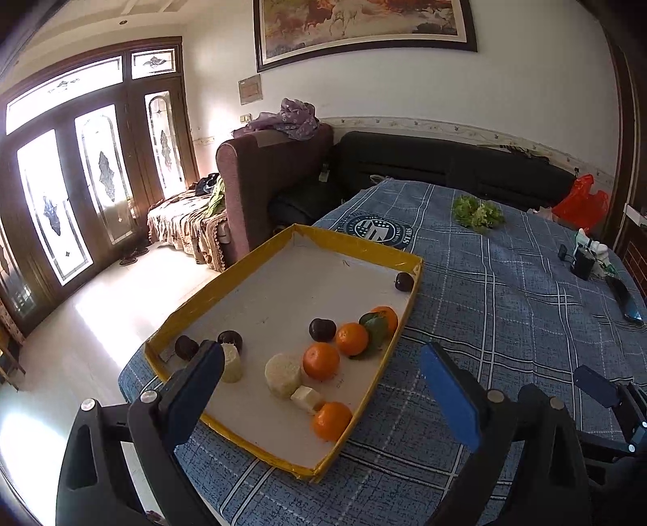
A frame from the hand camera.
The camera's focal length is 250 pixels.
Of the point at (277, 289) and the point at (400, 108), the more remote from the camera is the point at (400, 108).
From the look of it, the point at (360, 253) is 39cm from the camera.
The z-distance from the camera to the point at (393, 137) is 148cm.
